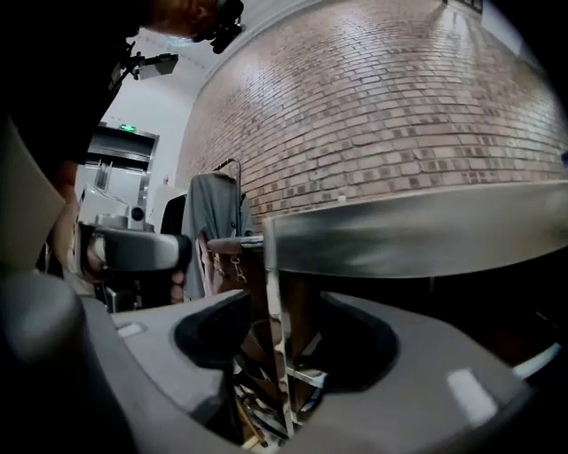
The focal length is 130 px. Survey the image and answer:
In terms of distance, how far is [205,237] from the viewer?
1.776 feet

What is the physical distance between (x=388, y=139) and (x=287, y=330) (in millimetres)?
781

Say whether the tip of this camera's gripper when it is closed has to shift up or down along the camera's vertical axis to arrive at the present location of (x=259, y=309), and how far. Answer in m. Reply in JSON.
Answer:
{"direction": "down", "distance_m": 0.121}

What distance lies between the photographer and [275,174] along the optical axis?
0.790m

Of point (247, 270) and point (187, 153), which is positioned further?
point (187, 153)

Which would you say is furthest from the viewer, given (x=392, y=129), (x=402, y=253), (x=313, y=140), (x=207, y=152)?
(x=207, y=152)

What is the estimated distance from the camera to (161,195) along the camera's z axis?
1.423 meters

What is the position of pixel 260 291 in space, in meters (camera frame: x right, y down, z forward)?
(-0.051, 0.131, 0.253)

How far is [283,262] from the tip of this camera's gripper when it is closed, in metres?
0.075

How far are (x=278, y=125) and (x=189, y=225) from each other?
0.835 m

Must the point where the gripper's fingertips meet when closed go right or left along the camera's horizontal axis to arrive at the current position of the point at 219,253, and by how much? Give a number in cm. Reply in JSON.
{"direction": "left", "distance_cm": 15.3}

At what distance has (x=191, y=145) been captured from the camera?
1.791 meters

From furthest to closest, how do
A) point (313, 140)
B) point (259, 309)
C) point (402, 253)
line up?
point (313, 140), point (259, 309), point (402, 253)

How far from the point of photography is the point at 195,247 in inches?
17.83

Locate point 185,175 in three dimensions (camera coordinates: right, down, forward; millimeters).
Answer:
(-1615, -837, 1795)

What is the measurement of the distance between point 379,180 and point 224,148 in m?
1.323

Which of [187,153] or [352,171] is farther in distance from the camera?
[187,153]

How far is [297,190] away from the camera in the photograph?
70.6 cm

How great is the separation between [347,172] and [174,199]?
1.084m

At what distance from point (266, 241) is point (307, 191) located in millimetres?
535

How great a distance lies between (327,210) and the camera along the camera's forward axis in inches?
5.77

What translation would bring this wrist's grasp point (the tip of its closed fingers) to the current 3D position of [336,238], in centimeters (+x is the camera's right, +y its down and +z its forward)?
(6.2, -4.0, 3.2)

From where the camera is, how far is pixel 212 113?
145.1 cm

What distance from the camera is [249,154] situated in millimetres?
932

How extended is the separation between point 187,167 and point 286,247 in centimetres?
245.8

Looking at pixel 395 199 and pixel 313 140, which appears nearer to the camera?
pixel 395 199

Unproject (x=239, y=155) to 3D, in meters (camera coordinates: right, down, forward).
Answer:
(-0.387, -0.593, 1.005)
